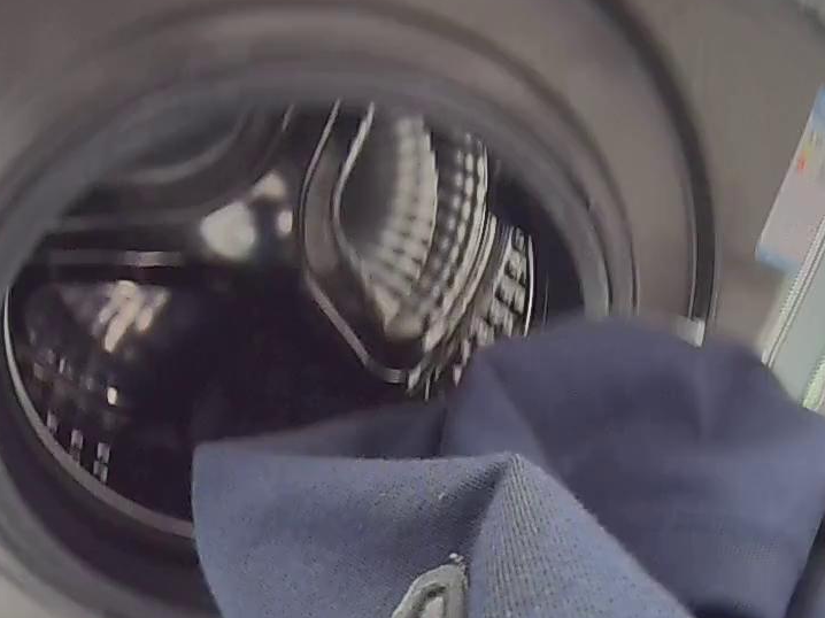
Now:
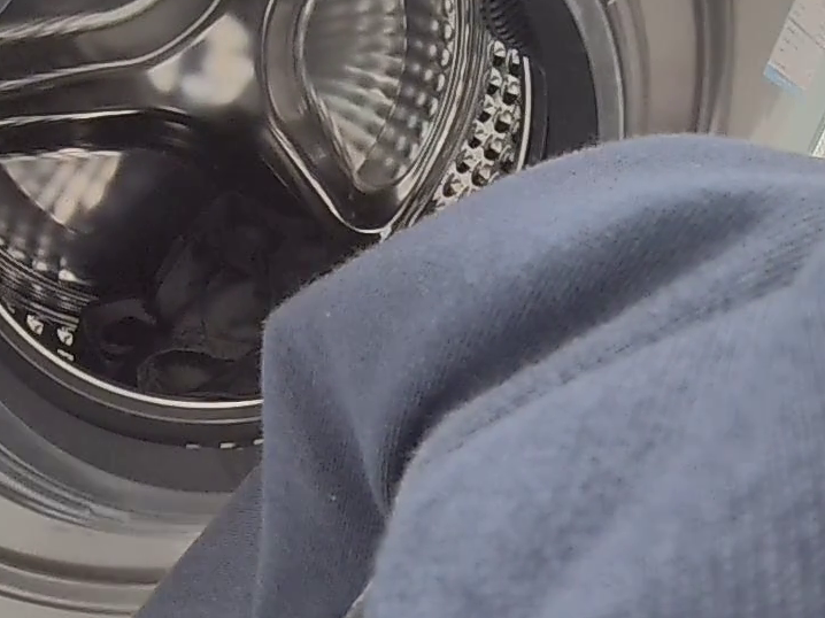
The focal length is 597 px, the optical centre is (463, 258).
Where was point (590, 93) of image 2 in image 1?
[575, 281]
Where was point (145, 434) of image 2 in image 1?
[159, 553]
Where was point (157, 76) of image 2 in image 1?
[205, 229]
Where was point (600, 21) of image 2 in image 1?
[583, 219]
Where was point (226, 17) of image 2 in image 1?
[269, 180]
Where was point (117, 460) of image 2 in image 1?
[132, 576]
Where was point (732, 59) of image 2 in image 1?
[720, 242]
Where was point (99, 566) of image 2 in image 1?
out of view
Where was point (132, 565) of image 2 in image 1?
out of view
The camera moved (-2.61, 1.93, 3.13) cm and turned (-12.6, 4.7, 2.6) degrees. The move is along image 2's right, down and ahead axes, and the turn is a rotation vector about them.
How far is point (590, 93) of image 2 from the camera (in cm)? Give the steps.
Match in image 1: (575, 281)
Lens distortion: small
With the camera's turn undone = (575, 281) rotated by (12.6, -4.7, -2.6) degrees = (524, 145)
Parallax in x = 524 - 590 = -66 px
Pixels from centre = 524 - 463 = 61 px
Depth = (focal length * move right - pixels from centre * move ahead) / parallax = (597 * (-2.61) - 61 * 3.13) / (-66) = (-1558.17 - 190.93) / (-66) = -1749.1 / (-66) = 26.5 cm
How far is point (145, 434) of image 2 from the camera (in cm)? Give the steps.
Match in image 1: (159, 553)
Lens distortion: too large to triangulate
Depth by eye ≈ 28.2 cm
